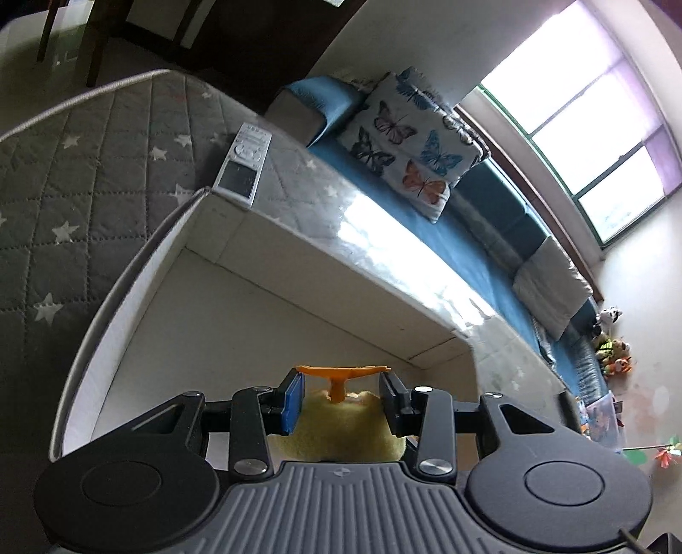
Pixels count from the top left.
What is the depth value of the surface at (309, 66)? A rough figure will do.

1.5 m.

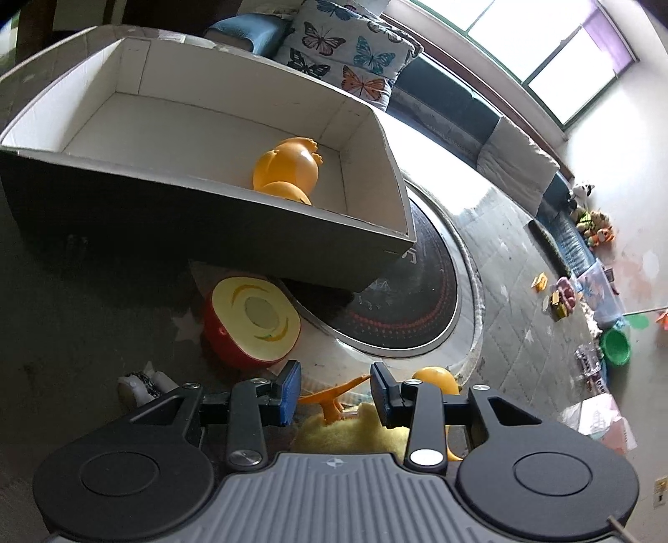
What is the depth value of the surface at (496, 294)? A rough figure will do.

0.4 m.

